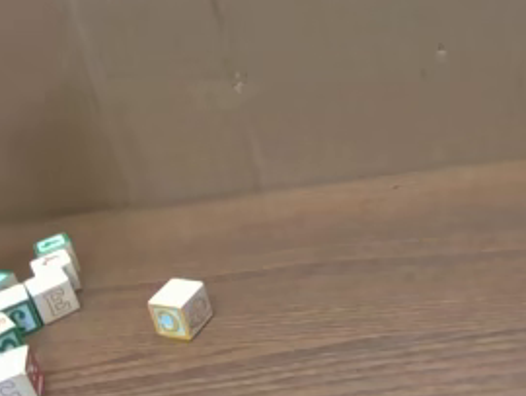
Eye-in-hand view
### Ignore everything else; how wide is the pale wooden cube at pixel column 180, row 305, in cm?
4.6cm

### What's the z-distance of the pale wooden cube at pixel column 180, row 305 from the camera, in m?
0.433m

